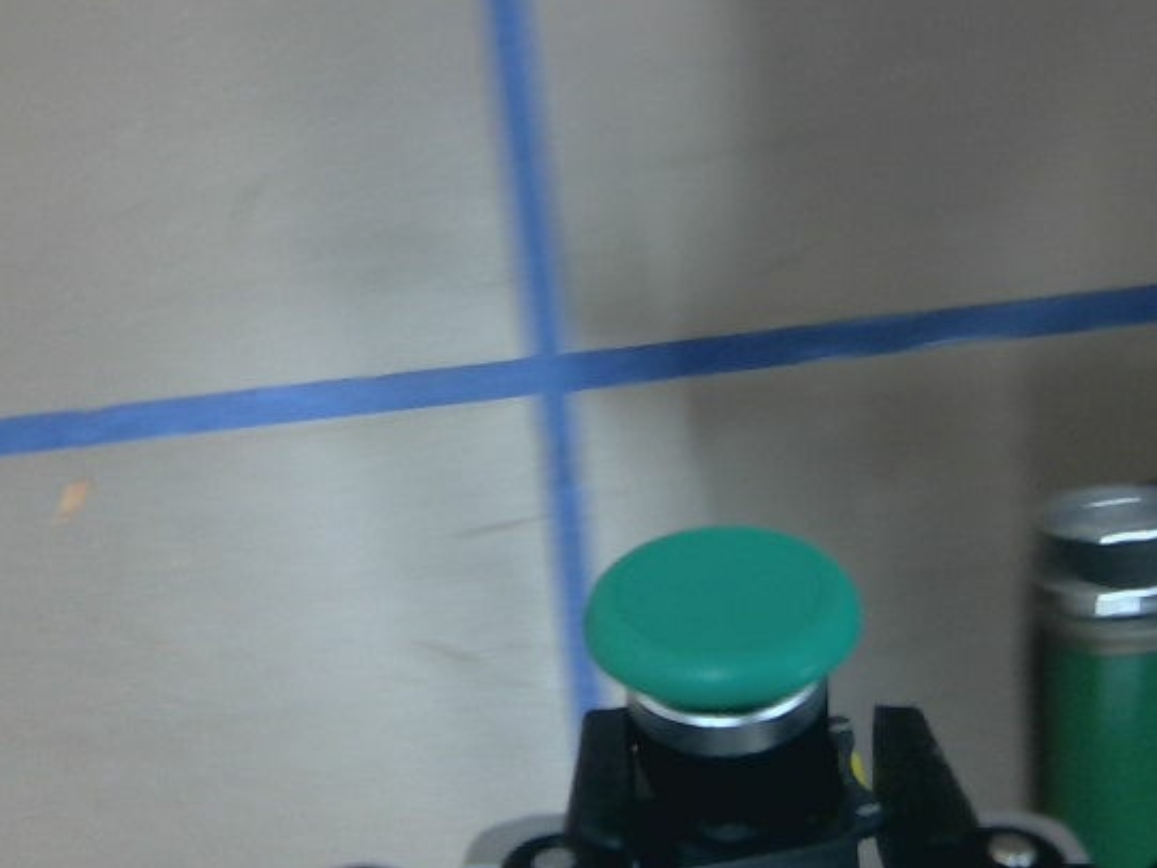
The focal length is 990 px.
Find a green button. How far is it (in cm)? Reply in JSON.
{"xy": [713, 621], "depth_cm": 13.5}
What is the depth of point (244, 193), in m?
0.257
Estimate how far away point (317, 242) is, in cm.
26.0
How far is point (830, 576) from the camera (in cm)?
14.2
